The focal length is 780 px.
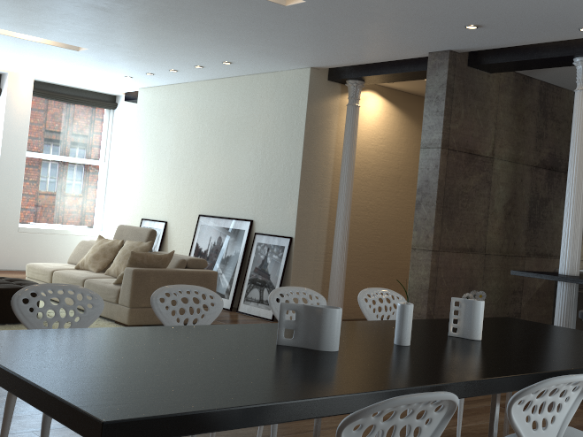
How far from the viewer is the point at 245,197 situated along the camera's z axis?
995cm

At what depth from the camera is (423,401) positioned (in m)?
1.93

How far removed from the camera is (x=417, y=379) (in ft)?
8.69

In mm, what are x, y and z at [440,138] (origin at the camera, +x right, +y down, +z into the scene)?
(1454, -784, 7635)

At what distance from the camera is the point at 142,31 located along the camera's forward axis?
26.5 ft

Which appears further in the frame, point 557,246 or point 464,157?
point 557,246

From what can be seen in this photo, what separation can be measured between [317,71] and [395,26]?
2423 mm

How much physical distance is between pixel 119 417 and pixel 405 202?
878 centimetres

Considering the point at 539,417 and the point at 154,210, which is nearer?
the point at 539,417

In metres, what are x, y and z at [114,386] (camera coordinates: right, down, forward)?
(-0.48, 0.46, 2.16)

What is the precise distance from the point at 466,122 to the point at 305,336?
5.27 meters

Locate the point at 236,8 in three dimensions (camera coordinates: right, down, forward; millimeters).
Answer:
(-479, -1837, 6806)

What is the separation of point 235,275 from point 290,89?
2.38m

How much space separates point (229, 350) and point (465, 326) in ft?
4.54

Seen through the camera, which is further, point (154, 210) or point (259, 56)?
point (154, 210)

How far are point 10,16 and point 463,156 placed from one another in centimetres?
481

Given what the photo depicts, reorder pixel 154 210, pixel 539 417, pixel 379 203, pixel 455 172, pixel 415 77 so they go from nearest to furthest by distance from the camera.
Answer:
pixel 539 417
pixel 455 172
pixel 415 77
pixel 379 203
pixel 154 210

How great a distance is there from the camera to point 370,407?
1855 mm

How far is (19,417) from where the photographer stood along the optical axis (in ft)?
14.3

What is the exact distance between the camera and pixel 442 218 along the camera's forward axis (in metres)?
7.69

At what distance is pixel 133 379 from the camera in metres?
2.26

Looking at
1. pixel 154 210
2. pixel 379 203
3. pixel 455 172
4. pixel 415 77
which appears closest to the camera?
pixel 455 172

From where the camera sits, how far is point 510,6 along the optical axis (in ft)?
19.6
